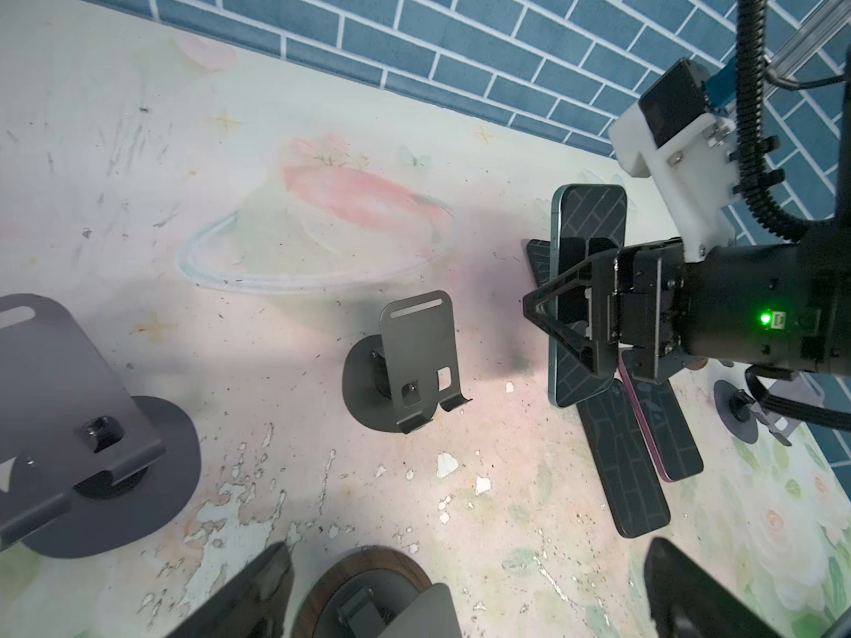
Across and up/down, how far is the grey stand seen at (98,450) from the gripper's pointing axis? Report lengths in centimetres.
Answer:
Go 16.9 cm to the left and 2.6 cm down.
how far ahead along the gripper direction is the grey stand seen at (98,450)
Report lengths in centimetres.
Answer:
Estimated 7.0 cm.
